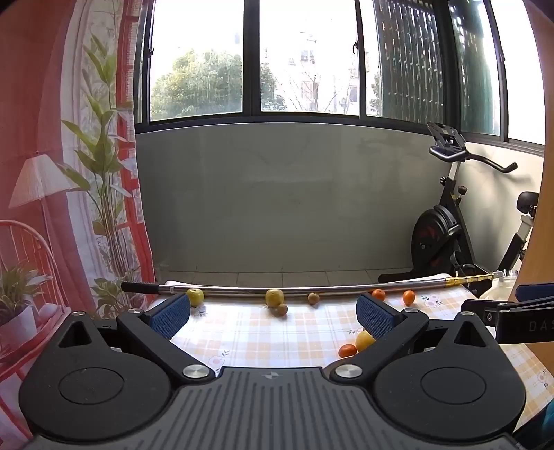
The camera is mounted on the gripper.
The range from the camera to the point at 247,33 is 1.3 m.
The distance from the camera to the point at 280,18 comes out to 1.3 m.
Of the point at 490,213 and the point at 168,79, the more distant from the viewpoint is the point at 168,79.
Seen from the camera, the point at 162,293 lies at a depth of 0.7 m.
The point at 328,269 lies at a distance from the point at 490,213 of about 1.1 m.
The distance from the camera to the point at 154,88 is 1.5 m.
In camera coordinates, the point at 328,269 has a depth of 1.7 m.
